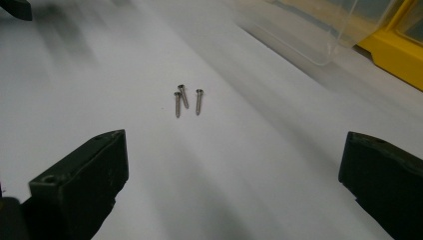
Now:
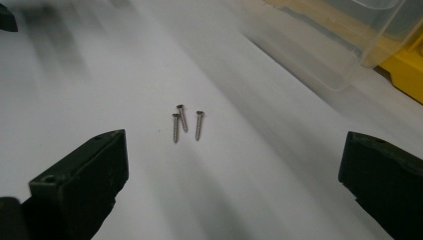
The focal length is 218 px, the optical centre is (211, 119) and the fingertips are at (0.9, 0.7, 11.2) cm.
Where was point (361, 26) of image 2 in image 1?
[334, 7]
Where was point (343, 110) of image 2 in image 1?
[330, 86]
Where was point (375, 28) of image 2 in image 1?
[346, 8]
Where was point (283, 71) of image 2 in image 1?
[275, 54]
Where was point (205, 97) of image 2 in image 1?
[203, 78]
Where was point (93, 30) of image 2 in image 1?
[98, 25]
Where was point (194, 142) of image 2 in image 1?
[194, 117]
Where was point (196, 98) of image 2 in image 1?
[196, 79]
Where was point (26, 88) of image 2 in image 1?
[37, 76]
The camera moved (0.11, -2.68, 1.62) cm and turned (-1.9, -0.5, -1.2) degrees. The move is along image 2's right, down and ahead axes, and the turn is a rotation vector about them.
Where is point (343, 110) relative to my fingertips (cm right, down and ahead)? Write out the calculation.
Same point in image 1: (330, 86)
Lens distortion: small
Without the rotation = (330, 86) rotated by (1.9, 0.5, 1.2) degrees = (334, 81)
Disparity in y = 81 − 110 = -29 px
Pixels from centre = 81 − 119 = -38 px
Depth = (focal length × move down − pixels from centre × move ahead) ÷ disparity = (218 × (-2.68) − (-38) × 1.62) ÷ (-29) = (-584.24 − (-61.56)) ÷ (-29) = -522.68 ÷ (-29) = 18.0 cm
Right of the camera ≈ 11.1 cm
Down from the camera ≈ -0.8 cm
From the fingertips = (right, down, depth) − fingertips = (11.1, -0.8, 18.0) − (0.9, 0.7, 11.2) = (10.2, -1.5, 6.8) cm
Would the fingertips close on that exact spot? no
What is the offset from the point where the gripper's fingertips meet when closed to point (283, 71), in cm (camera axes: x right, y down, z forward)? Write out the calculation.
Same point in image 1: (275, 54)
Lens distortion: small
Without the rotation = (275, 54) rotated by (1.9, 0.5, 1.2) degrees = (279, 47)
Disparity in y = 47 − 71 = -24 px
Pixels from centre = 47 − 119 = -72 px
Depth = (focal length × move down − pixels from centre × move ahead) ÷ disparity = (218 × (-2.68) − (-72) × 1.62) ÷ (-24) = (-584.24 − (-116.64)) ÷ (-24) = -467.6 ÷ (-24) = 19.5 cm
Right of the camera = (x − centre x) × depth ÷ focal length = (283 − 211) × 19.5 ÷ 218 = 6.4 cm
Down from the camera = (y − centre y) × depth ÷ focal length = (71 − 119) × 19.5 ÷ 218 = -4.3 cm
From the fingertips = (right, down, depth) − fingertips = (6.4, -4.3, 19.5) − (0.9, 0.7, 11.2) = (5.5, -5.0, 8.3) cm
Would the fingertips close on that exact spot? no
